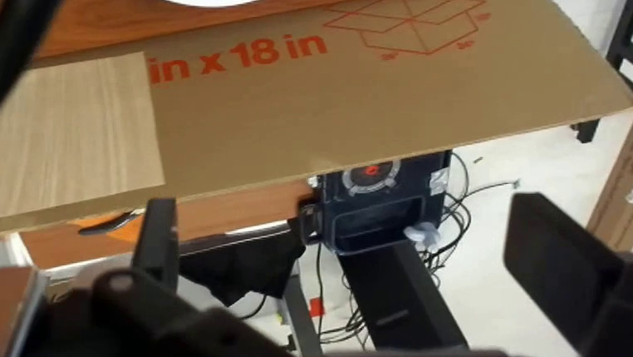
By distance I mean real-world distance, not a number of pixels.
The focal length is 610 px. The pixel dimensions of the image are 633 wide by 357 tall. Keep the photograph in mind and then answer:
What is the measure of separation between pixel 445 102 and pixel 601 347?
40.5 centimetres

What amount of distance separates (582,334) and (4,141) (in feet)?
1.54

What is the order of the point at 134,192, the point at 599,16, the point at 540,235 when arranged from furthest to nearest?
the point at 599,16 > the point at 134,192 > the point at 540,235

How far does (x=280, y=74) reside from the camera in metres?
0.51

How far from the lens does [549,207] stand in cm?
15.7

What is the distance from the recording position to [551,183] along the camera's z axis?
1957 mm

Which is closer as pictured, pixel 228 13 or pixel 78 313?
pixel 78 313

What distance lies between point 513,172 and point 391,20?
144.5 centimetres

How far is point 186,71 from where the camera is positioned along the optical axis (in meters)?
0.52

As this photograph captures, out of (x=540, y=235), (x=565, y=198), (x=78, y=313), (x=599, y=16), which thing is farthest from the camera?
(x=565, y=198)

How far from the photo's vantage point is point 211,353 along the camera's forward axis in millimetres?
89

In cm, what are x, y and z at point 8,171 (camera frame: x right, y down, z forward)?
(-24.9, -0.5, 46.8)

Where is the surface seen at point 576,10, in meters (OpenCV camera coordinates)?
(0.574, -0.378, 1.430)

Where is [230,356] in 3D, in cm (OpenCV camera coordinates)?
(-1.3, 2.6, 8.9)

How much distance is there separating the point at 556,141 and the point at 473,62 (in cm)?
143.2

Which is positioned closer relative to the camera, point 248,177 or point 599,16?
point 248,177

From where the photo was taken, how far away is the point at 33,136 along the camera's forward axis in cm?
48.6

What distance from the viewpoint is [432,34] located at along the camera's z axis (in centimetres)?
53.0

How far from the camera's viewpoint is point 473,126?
478mm

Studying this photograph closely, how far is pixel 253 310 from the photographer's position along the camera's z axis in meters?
1.98

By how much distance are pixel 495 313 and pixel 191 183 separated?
2.14 m

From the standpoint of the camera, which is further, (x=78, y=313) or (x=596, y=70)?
(x=596, y=70)

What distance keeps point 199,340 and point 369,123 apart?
0.40m
